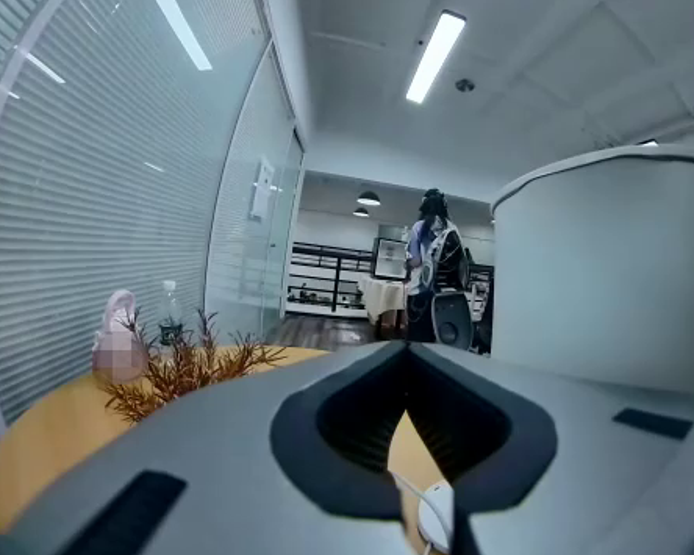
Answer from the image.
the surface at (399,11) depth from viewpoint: 149 cm.
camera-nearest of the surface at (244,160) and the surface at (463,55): The surface at (244,160).
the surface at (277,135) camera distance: 187 cm.
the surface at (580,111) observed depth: 188 cm.
